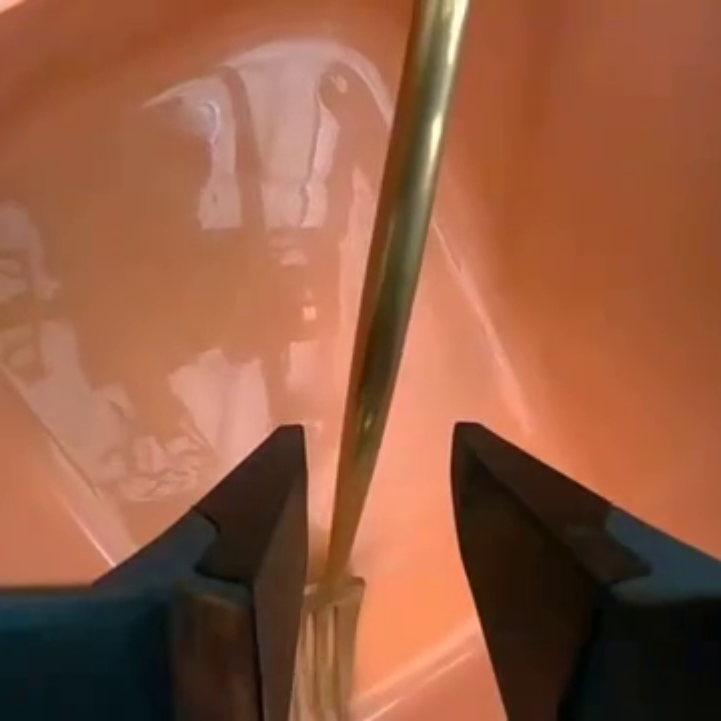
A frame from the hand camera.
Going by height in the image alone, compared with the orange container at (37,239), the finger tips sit lower.
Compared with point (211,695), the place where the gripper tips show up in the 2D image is higher.
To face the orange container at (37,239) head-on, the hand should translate 2.8 inches left and 1.2 inches up.
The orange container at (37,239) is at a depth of 5.7 inches.
